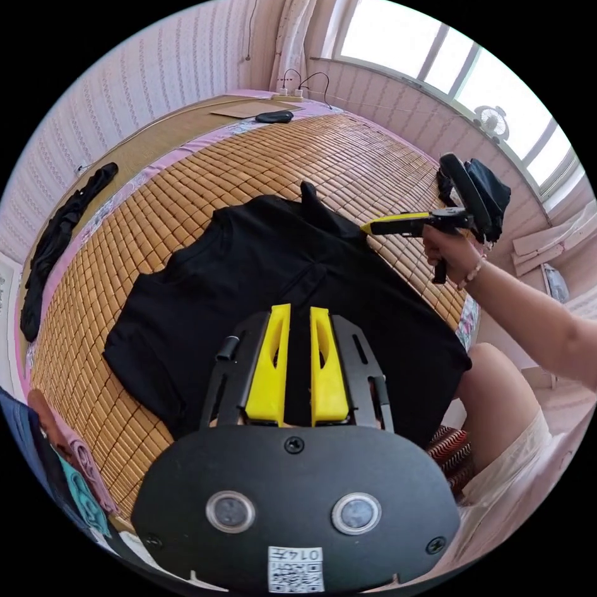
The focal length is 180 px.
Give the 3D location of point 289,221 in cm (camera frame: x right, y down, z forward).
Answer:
(-1.7, -14.7, 32.2)

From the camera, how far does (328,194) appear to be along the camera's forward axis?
0.385m

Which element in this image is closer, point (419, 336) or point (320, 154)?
point (419, 336)

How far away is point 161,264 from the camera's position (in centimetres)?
28.5

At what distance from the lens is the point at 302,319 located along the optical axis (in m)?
0.273

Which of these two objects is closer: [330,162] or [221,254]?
[221,254]

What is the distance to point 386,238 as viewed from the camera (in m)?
0.354

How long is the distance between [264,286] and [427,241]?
291mm

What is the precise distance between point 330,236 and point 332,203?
12.1 centimetres

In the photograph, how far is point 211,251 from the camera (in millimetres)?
304

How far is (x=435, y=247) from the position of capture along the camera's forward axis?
0.782ft

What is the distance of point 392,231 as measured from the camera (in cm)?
28.5

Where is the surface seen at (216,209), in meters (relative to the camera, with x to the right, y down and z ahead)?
(-0.180, -0.196, 0.339)

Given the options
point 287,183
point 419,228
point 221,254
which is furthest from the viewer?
point 287,183

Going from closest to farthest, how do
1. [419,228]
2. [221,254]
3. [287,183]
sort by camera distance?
[419,228]
[221,254]
[287,183]

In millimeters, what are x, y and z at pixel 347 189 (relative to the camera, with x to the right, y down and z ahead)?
(125, -283, 401)

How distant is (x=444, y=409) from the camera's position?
9.18 inches

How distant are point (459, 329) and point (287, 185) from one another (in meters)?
0.529

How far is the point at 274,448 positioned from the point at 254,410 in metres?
0.020

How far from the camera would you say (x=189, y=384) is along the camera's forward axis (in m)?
0.221

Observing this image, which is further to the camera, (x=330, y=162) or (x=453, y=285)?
(x=330, y=162)

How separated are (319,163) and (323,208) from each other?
0.250 metres

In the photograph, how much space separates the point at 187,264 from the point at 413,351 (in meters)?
0.434
